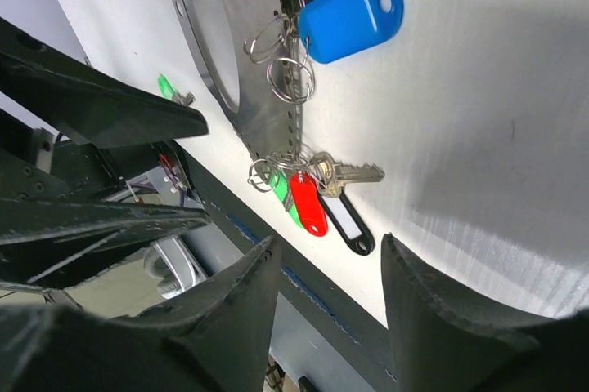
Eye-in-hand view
Operator: With y measured upward from the image's bottom edge, which of the silver key at (x=339, y=175) or the blue tag at (x=346, y=26) comes first when sorting by y ascending?
Robot: The silver key
Operator: Suppose a leash fixed at the camera lets a toy go as far as the blue tag at (x=346, y=26) at most. Could the toy get to the silver key at (x=339, y=175)?
Robot: No
